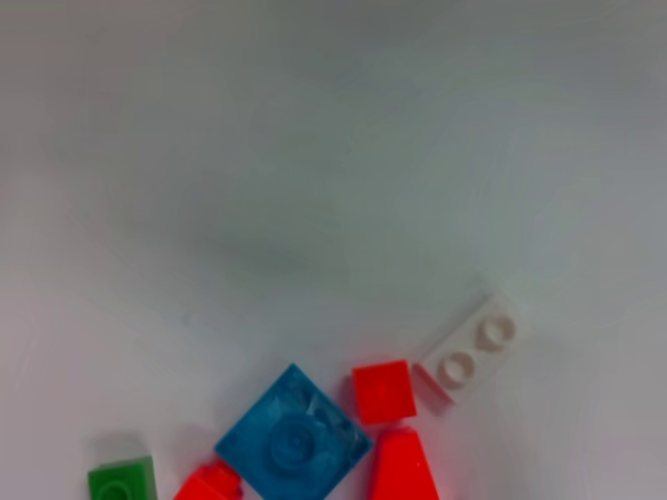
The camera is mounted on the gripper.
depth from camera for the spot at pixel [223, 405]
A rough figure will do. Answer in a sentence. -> The spot at pixel [223, 405] lies at roughly 0.19 metres from the camera.
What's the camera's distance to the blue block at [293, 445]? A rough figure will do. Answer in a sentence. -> In camera coordinates, the blue block at [293, 445] has a depth of 0.18 metres.
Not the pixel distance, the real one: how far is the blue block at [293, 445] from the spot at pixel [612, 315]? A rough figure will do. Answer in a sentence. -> Taking depth into account, the blue block at [293, 445] and the spot at pixel [612, 315] are 0.10 metres apart.
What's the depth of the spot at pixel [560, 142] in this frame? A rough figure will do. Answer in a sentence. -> The spot at pixel [560, 142] is at a depth of 0.20 metres.
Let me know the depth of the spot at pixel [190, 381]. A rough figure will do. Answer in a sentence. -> The range from the camera to the spot at pixel [190, 381] is 0.19 metres.
